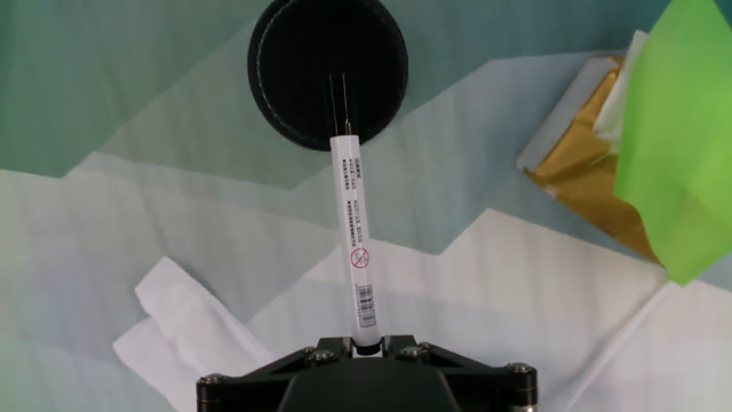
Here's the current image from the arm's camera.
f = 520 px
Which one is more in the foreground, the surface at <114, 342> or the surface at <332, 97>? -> the surface at <332, 97>
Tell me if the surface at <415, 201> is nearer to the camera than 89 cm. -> yes
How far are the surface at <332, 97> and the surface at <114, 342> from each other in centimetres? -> ~37.9 cm
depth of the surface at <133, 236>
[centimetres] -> ~42.3 cm
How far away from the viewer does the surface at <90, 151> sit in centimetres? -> ~40.7 cm
